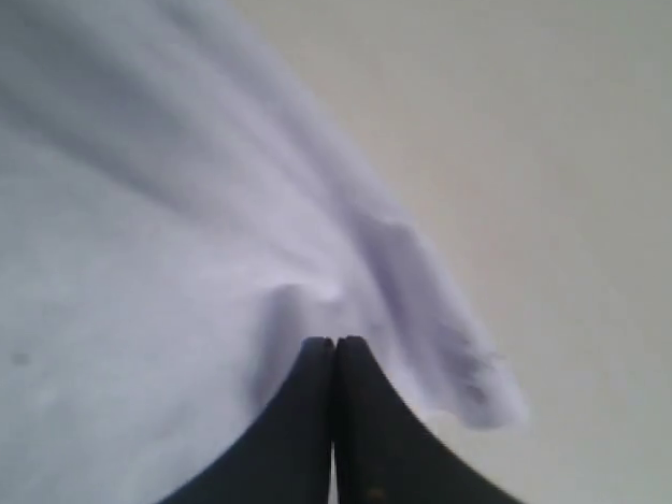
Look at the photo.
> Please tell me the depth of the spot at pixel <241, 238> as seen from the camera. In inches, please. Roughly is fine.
7 in
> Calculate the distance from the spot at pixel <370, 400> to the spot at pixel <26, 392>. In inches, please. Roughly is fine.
5 in
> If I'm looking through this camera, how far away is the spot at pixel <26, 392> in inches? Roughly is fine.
6 in
